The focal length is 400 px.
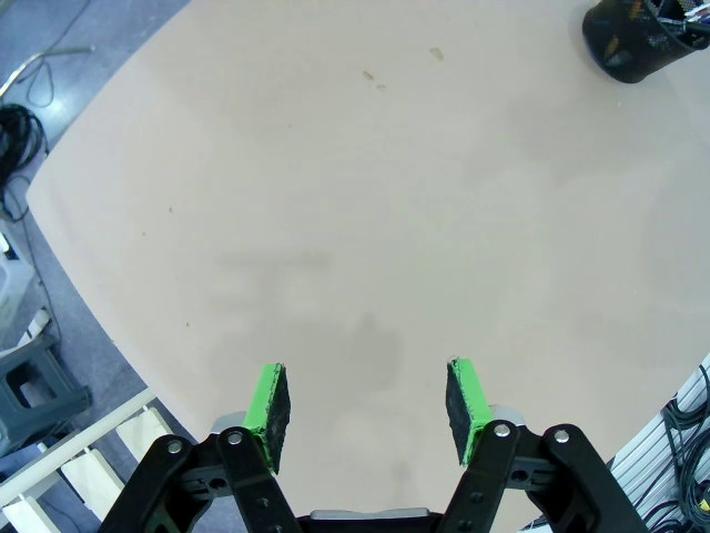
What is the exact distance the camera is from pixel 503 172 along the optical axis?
28.9cm

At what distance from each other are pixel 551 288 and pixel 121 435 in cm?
127.8

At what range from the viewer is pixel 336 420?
0.32m

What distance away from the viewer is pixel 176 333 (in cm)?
31.1

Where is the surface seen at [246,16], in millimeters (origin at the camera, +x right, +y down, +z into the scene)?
(-89, -212, 278)

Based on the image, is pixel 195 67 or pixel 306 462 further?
pixel 306 462

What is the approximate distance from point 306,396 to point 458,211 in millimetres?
189

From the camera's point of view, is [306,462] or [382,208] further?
[306,462]

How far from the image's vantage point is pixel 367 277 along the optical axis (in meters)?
0.30

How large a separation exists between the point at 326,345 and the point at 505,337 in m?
0.14

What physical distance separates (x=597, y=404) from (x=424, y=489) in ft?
0.58

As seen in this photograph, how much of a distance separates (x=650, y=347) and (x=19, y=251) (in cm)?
173.2

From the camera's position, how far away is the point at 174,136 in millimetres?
292

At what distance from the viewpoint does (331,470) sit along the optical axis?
0.32 m

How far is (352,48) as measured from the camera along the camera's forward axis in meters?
0.28

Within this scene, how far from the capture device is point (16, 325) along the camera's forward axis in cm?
116.5

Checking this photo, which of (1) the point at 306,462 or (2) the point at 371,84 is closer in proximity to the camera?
(2) the point at 371,84

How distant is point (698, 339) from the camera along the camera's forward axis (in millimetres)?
299

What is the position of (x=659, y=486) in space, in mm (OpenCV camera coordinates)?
(513, 361, 464)

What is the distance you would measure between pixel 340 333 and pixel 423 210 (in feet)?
0.37

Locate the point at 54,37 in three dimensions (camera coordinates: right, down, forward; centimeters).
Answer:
(-117.5, -92.1, 105.9)
